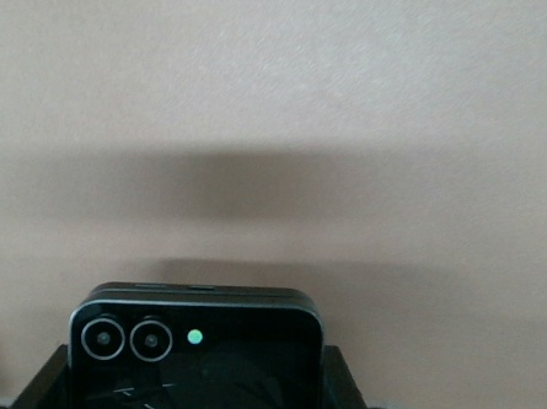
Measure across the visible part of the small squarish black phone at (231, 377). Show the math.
Physical size ≈ 7.0 cm
Edges: (70, 377), (320, 377)
Apparent size = 320 − 70 = 250 px
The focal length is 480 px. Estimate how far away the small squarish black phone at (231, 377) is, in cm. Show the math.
Distance from the camera = focal length × physical size / apparent size = 480 × 7.0 / 250 = 13.4 cm
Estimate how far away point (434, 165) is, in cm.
18.3
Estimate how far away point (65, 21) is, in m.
0.188
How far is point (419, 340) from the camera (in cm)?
19.3
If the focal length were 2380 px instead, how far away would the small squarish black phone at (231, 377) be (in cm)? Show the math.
Distance from the camera = focal length × physical size / apparent size = 2380 × 7.0 / 250 = 66.6 cm
